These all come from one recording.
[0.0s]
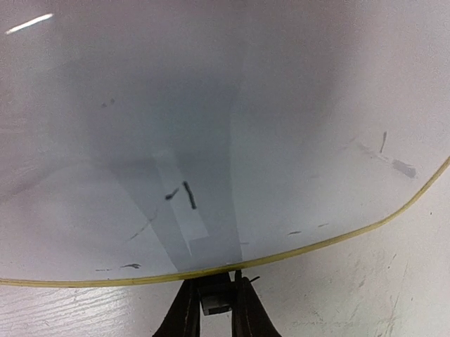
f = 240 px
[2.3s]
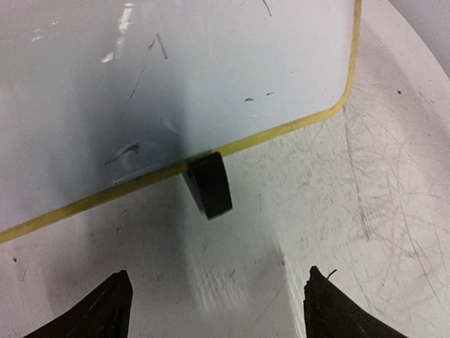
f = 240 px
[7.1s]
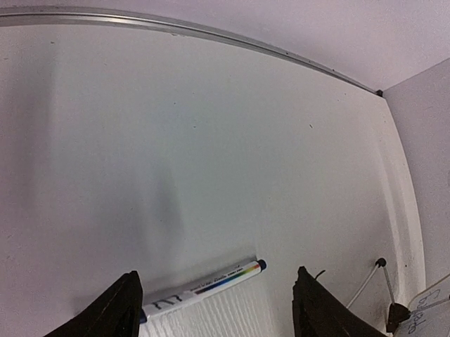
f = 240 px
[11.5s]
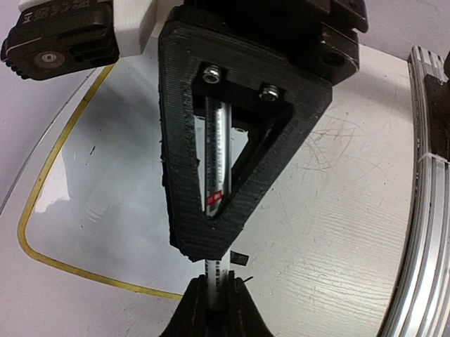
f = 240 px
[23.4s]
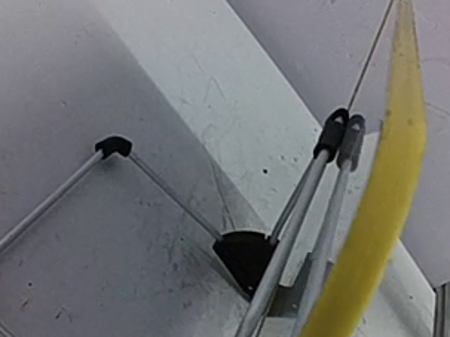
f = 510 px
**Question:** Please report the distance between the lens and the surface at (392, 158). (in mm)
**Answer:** 61 mm

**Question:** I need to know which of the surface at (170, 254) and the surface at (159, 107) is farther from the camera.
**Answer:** the surface at (159, 107)

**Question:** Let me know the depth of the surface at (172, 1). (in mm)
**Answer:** 522 mm

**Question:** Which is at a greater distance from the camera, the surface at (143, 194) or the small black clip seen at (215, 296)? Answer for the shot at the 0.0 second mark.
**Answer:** the surface at (143, 194)

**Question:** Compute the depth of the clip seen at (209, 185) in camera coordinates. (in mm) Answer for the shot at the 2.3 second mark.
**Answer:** 97 mm

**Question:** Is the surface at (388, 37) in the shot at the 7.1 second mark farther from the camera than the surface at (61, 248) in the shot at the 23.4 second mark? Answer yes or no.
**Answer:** yes

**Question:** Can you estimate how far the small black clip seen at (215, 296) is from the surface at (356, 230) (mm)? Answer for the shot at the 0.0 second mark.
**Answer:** 107 mm

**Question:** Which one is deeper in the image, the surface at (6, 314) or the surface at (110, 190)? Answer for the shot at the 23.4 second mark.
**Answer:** the surface at (110, 190)

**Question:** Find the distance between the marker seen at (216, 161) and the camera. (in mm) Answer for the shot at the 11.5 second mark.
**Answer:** 86 mm

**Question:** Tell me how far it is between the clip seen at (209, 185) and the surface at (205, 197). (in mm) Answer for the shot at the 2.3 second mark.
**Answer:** 6 mm

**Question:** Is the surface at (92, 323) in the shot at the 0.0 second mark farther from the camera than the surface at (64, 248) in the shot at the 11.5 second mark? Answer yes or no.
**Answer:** no

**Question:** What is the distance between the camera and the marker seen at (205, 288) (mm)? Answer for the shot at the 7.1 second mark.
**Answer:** 159 mm

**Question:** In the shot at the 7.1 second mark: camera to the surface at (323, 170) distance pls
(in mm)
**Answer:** 275 mm

